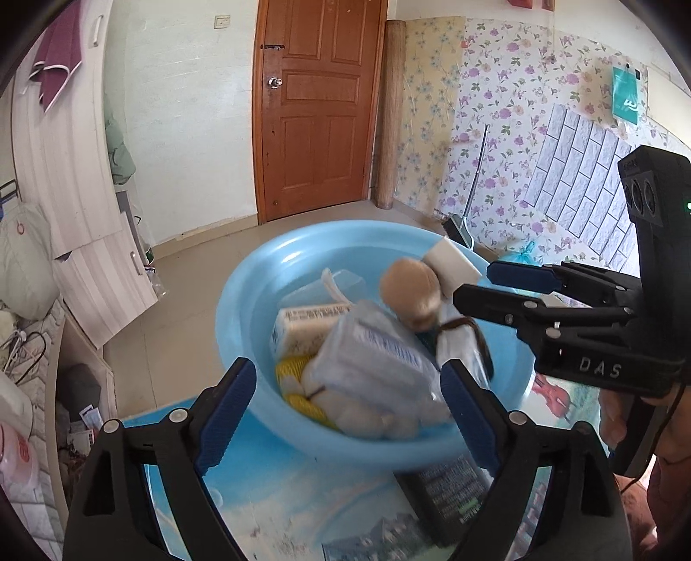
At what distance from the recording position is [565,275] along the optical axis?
134mm

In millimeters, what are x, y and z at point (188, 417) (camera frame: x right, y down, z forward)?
(-49, 40, 65)

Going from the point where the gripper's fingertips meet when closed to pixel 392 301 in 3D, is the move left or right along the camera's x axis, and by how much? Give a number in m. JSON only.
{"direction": "right", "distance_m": 0.030}

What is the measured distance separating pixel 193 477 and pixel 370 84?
196.4 cm

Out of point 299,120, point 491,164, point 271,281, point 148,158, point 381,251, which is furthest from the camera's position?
point 299,120

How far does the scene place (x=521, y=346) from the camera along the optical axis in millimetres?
164

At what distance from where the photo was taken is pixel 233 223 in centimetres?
145.1

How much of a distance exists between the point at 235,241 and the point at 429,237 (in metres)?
1.363

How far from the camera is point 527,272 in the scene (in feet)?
0.512

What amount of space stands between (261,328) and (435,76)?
1.748 meters

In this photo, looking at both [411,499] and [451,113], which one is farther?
[451,113]

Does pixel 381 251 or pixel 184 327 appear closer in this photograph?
pixel 381 251

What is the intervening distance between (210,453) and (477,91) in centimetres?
166.9

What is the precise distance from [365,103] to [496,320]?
1.851 metres

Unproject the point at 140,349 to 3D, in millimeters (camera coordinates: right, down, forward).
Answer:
(-827, 243, 805)

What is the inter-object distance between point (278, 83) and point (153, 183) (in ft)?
2.799

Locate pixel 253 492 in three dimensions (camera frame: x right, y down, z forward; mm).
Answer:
(-72, 156, 150)

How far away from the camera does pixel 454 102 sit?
1.174 m

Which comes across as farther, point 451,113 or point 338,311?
point 451,113

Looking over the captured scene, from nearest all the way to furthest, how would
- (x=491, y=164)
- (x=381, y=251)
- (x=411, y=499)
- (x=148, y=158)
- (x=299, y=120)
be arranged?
(x=411, y=499), (x=381, y=251), (x=148, y=158), (x=491, y=164), (x=299, y=120)

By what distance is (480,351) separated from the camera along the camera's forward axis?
0.151 meters

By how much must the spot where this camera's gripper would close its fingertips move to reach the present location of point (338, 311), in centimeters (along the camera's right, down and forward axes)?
(-0.6, -1.8, 7.0)

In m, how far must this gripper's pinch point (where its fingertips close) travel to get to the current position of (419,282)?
0.070

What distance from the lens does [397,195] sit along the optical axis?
1.846m

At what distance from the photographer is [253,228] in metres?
1.536

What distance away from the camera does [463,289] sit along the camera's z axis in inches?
5.37

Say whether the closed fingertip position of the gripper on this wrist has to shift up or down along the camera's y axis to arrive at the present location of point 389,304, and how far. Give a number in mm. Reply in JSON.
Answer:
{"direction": "up", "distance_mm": 25}
